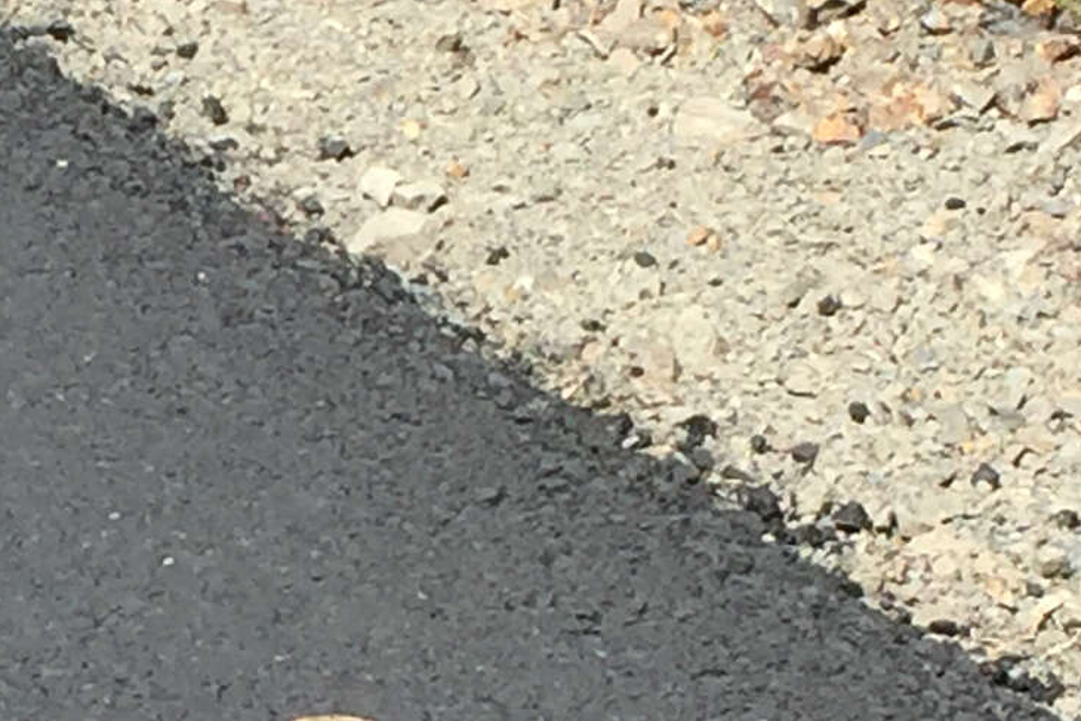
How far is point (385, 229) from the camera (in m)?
7.316
